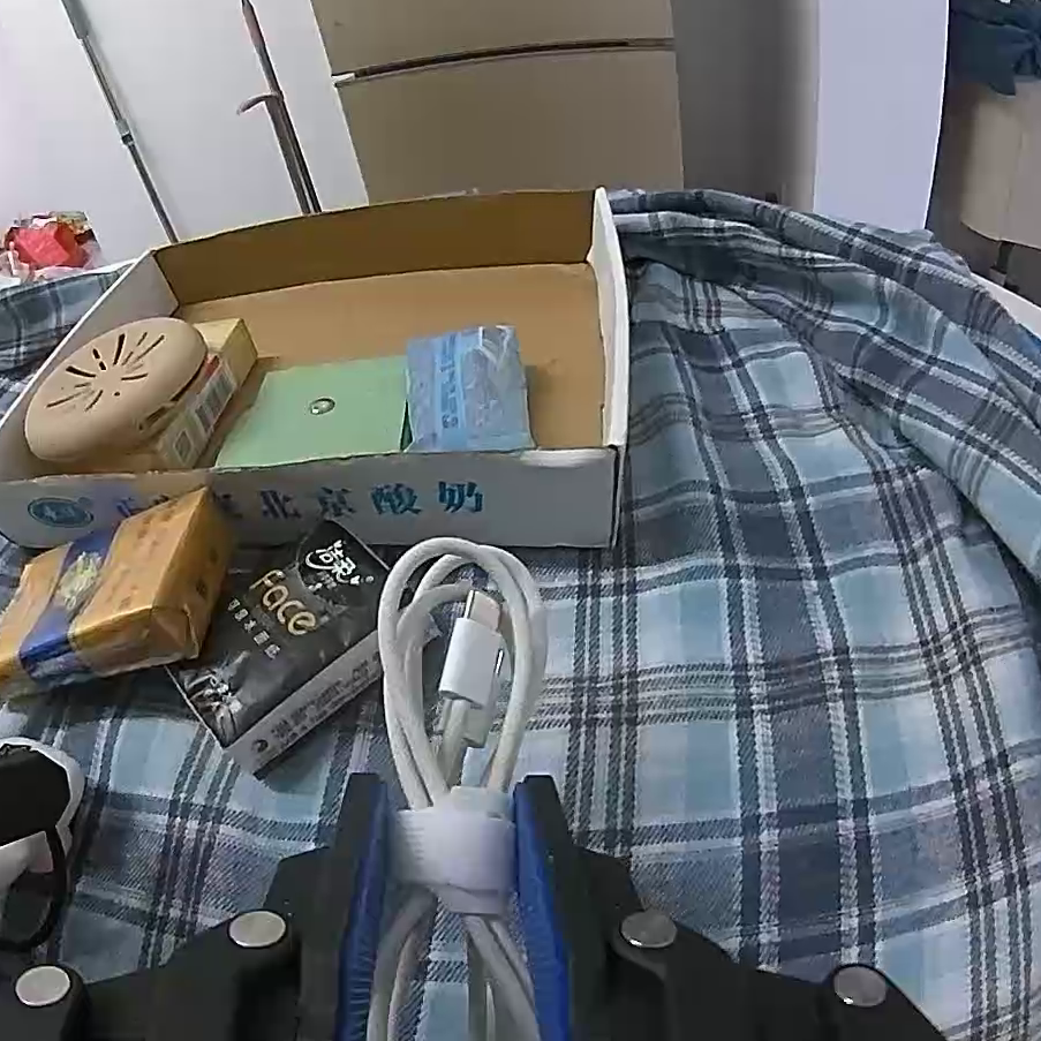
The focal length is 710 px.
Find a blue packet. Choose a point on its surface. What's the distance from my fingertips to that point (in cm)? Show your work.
Where the fingertips would meet: at (445, 808), depth ≈ 12.9 cm
Blue packet: at (465, 382), depth ≈ 21.0 cm
Ahead = object depth - fingertip depth = 21.0 - 12.9 = 8.1 cm
Right of the fingertips ≈ 0.7 cm
Down from the fingertips ≈ -10.7 cm
Total distance = sqrt(ahead^2 + right^2 + down^2) = sqrt(8.1^2 + 0.7^2 + (-10.7)^2) = 13.4 cm
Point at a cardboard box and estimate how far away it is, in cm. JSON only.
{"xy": [356, 283], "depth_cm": 32.2}
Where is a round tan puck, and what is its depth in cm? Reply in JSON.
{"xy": [106, 402], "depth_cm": 23.0}
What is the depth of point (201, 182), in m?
1.451
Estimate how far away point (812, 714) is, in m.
0.160
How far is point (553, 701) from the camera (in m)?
0.177
